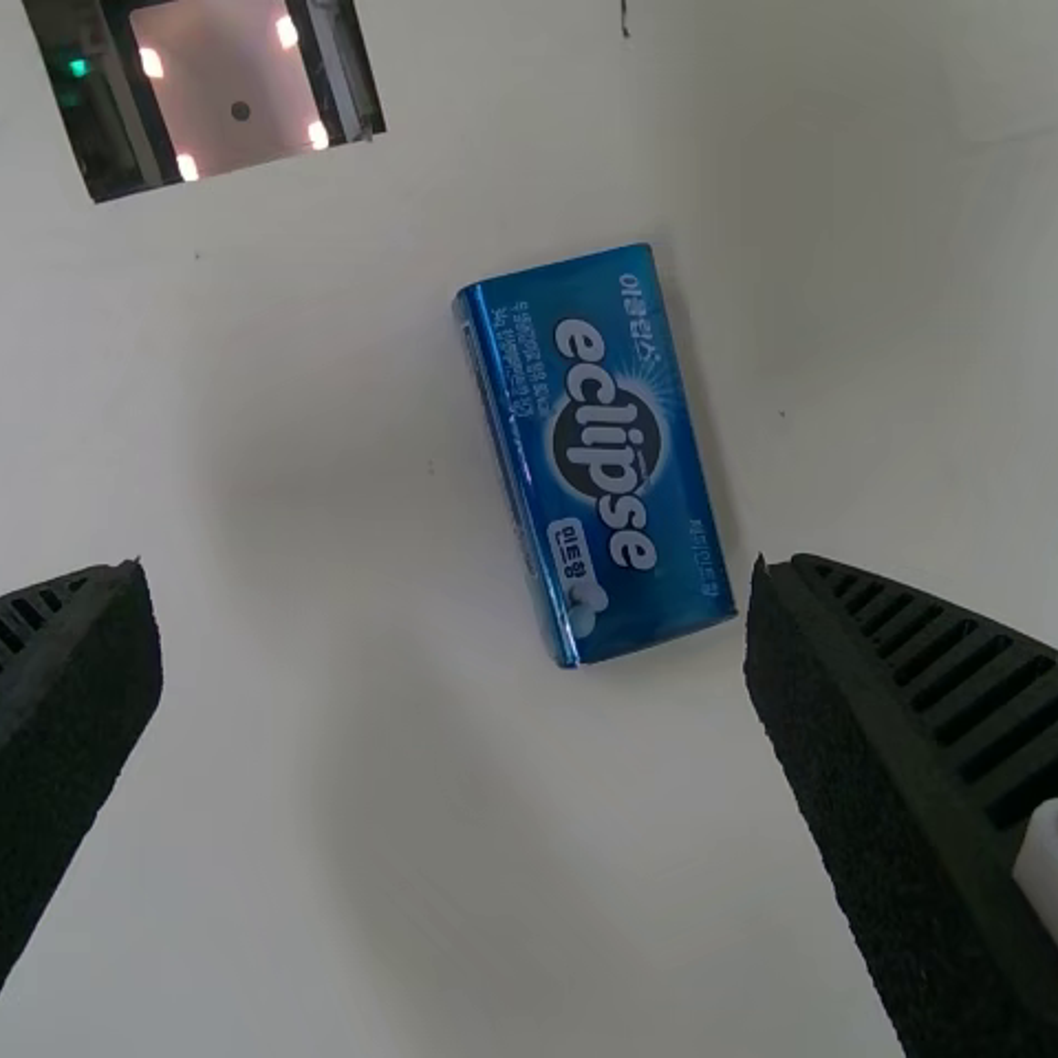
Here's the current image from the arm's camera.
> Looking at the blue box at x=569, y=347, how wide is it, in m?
approximately 0.039 m
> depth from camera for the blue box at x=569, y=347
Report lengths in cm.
approximately 16.6 cm
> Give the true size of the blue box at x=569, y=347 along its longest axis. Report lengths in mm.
approximately 76 mm
